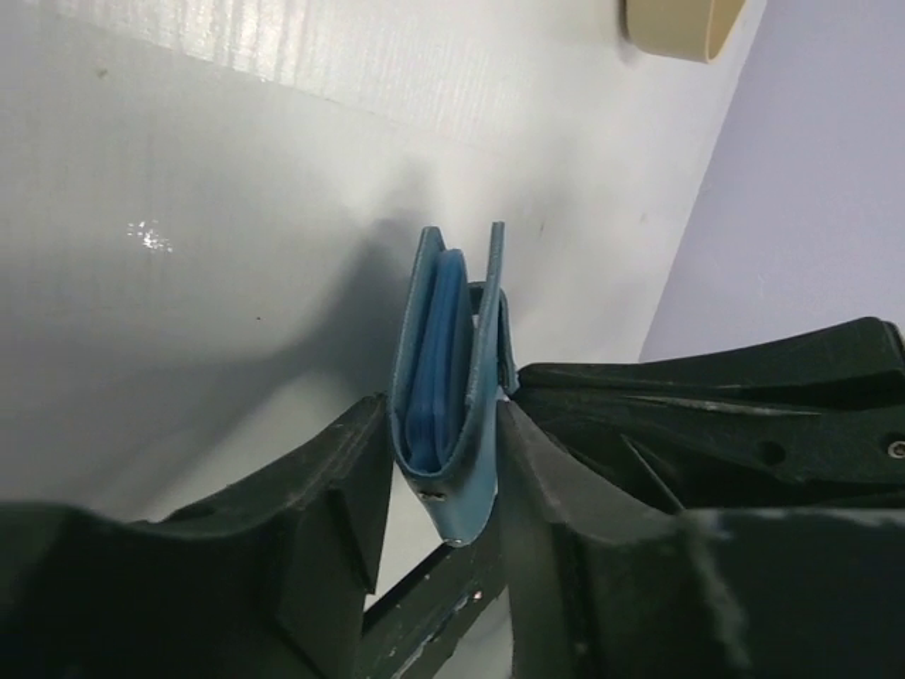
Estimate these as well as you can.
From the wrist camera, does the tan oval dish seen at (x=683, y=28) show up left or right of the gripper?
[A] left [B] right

B

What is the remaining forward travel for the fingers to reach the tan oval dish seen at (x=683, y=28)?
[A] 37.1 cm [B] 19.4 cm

B

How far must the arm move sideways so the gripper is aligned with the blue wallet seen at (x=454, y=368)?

0.3 cm right.

